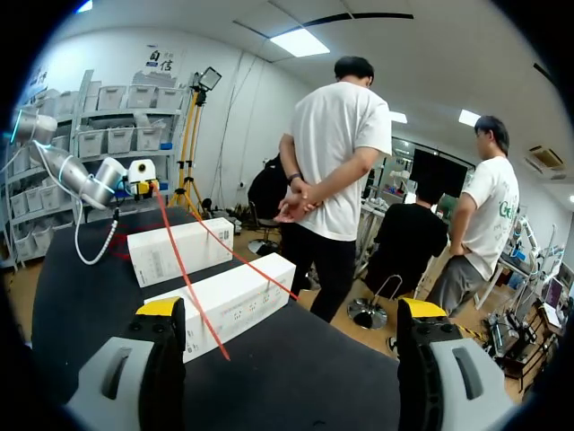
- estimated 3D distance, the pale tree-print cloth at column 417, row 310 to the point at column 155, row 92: Not in this picture
